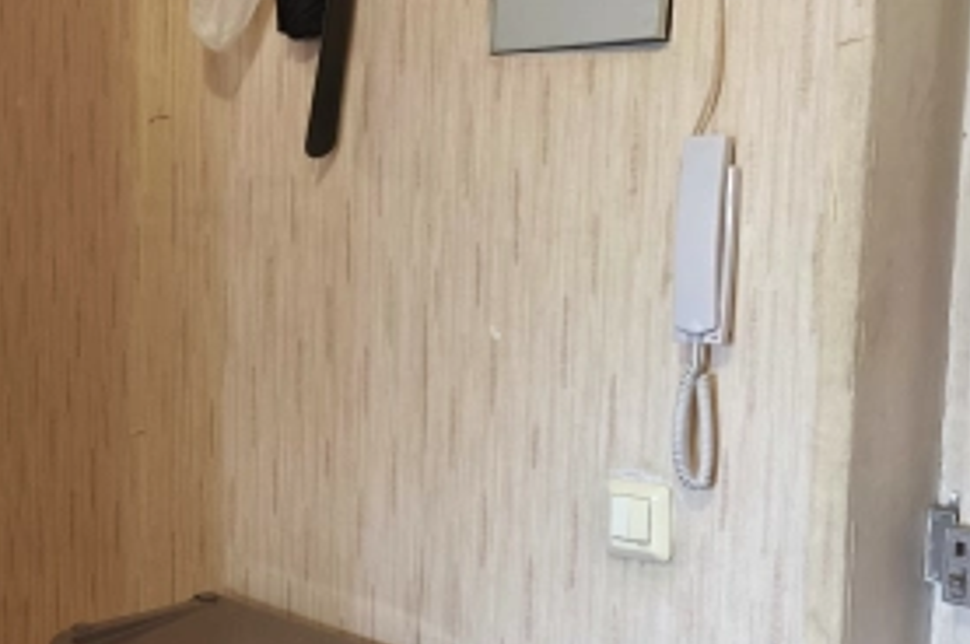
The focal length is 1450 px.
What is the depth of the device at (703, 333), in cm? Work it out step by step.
Edge pixels: (710, 133), (695, 491)
Actual size: about 34.1 cm
Size in the image = sqrt((710 - 695)^2 + (491 - 133)^2) = 358 px
Depth = focal length * actual size / size in the image = 1450 * 34.1 / 358 = 138.1 cm
